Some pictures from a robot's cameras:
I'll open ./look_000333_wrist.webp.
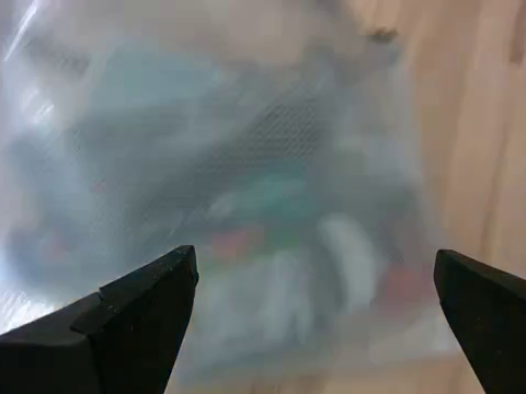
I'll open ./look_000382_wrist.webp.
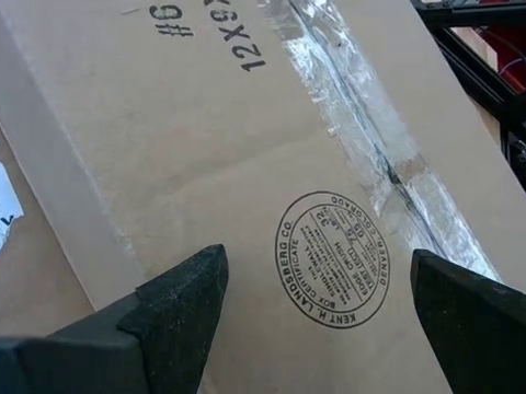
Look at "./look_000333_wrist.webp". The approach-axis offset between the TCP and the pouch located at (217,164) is 4.6 inches.
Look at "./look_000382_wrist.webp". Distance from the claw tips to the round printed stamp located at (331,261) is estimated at 1.1 inches.
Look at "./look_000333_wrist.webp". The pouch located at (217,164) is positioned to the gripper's left.
